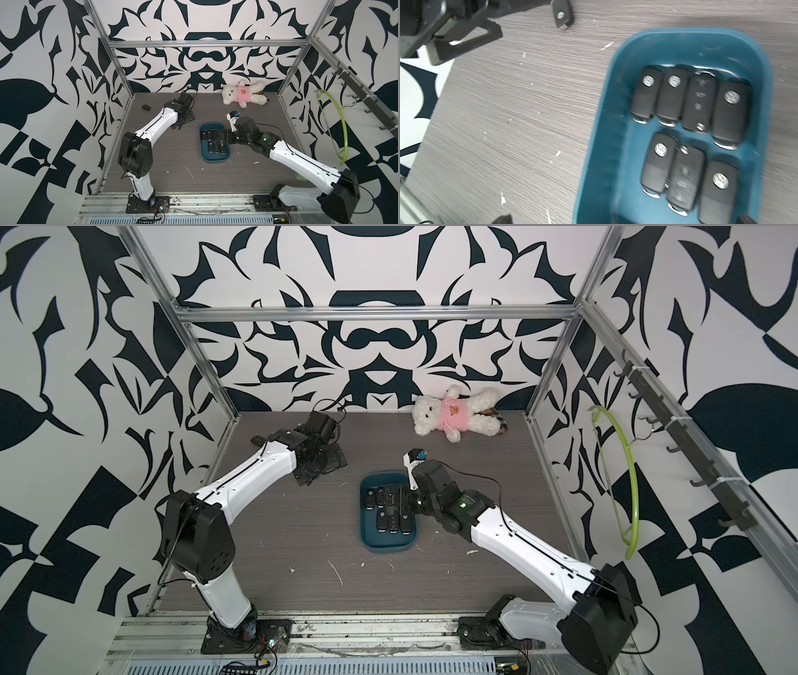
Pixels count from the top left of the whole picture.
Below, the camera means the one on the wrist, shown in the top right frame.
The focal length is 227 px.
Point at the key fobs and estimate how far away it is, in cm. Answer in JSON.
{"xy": [730, 106], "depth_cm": 24.1}
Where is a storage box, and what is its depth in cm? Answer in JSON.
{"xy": [596, 145], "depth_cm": 25.9}
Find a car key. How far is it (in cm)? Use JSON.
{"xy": [563, 12], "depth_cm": 41.7}
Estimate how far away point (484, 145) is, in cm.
44.3
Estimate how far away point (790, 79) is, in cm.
24.5
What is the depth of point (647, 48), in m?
0.278
